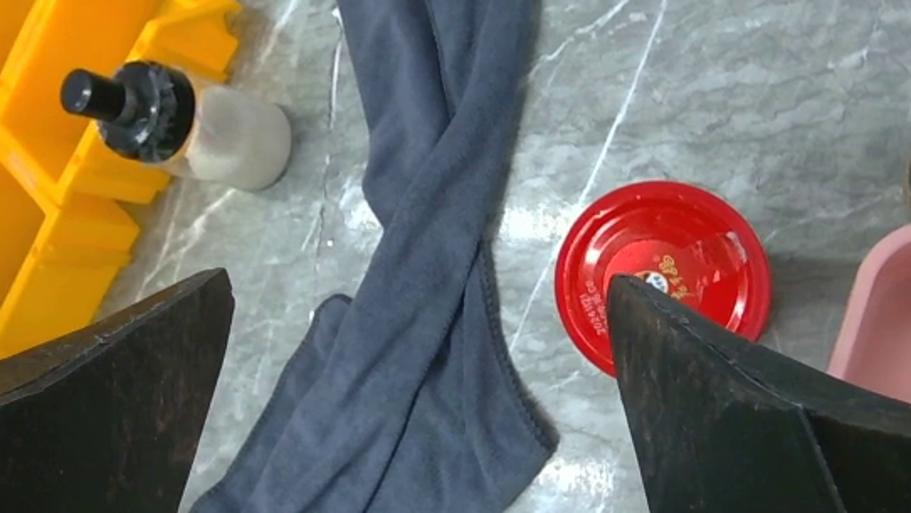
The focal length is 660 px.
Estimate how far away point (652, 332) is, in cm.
11.6
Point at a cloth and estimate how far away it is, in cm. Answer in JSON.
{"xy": [397, 438], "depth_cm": 37.6}
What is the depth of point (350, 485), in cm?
38.6
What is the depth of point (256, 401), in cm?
44.2
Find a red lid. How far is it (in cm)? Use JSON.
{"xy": [669, 234], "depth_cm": 20.7}
